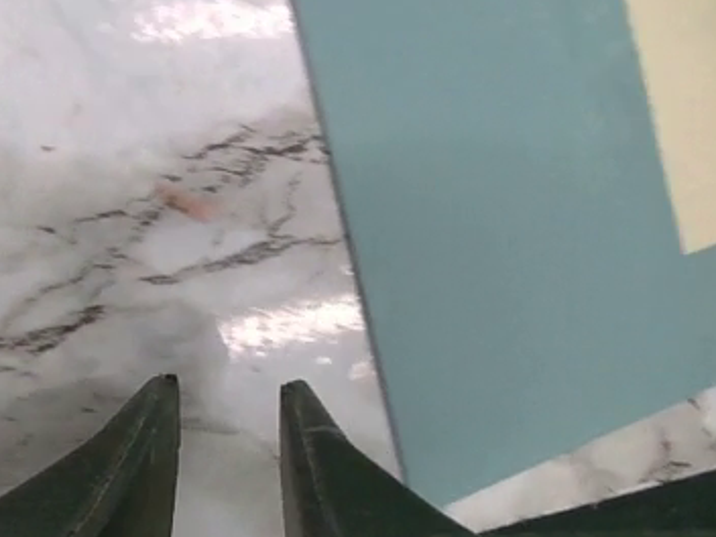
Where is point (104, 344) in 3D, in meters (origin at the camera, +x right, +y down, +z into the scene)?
(-0.052, 0.016, 0.158)

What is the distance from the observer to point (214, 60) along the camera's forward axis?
16.2cm

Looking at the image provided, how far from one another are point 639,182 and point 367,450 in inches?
3.85

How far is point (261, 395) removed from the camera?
0.175 metres

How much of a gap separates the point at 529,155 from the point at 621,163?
28 millimetres

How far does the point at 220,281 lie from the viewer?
16.8 centimetres

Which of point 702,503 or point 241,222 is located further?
point 702,503

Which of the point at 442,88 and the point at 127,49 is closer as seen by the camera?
the point at 127,49

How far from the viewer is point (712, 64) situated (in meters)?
0.219

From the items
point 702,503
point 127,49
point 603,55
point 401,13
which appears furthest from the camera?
point 702,503

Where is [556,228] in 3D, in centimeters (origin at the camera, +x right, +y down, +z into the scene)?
(4.8, -1.0, 20.3)

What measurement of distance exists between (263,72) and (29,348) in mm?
74

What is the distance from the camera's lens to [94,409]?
159 millimetres

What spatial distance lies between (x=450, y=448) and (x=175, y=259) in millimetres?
83

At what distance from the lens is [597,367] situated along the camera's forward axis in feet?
0.703

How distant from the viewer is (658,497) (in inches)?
9.01

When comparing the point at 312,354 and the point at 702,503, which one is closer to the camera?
the point at 312,354

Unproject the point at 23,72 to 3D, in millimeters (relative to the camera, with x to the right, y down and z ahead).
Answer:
(-63, -37, 146)

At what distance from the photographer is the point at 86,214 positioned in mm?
154

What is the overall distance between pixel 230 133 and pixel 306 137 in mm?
17

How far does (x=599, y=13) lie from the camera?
0.659 ft

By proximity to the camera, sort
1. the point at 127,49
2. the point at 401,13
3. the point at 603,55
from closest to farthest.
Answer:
the point at 127,49 → the point at 401,13 → the point at 603,55
